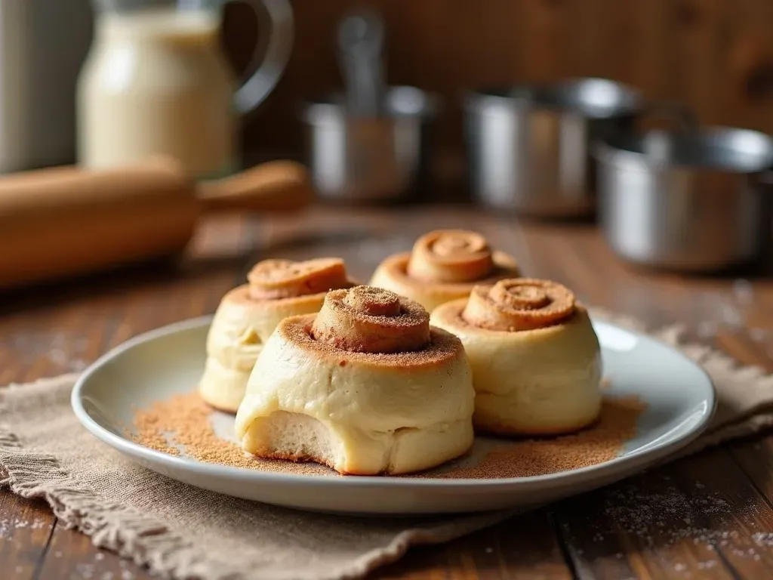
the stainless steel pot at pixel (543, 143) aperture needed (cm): 8.2
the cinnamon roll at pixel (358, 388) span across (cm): 7.4
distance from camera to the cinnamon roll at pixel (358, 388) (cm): 56.3
